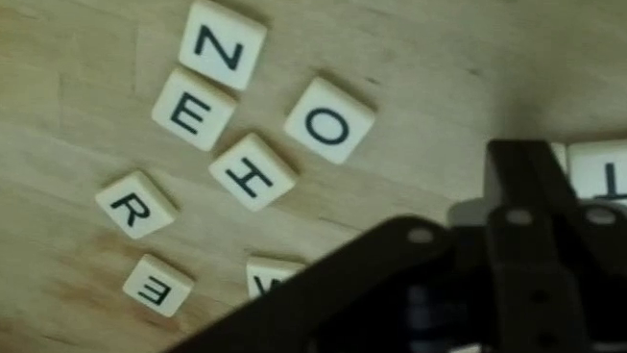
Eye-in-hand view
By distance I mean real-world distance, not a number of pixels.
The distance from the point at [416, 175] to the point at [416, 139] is 0.012m.
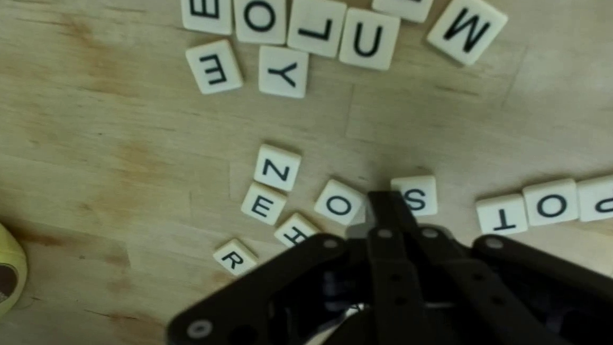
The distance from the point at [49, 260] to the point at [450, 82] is 0.260m.
